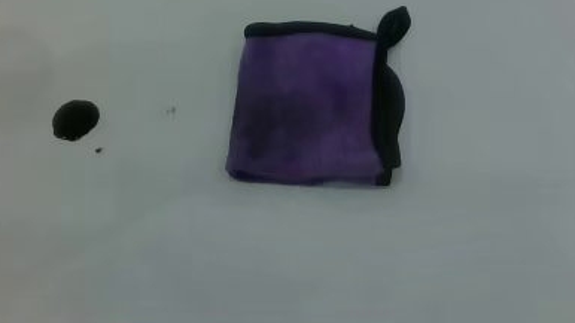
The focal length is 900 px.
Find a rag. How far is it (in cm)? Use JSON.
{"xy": [313, 104], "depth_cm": 58.6}
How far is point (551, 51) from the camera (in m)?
0.608
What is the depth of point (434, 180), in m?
0.562
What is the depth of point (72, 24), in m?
0.657
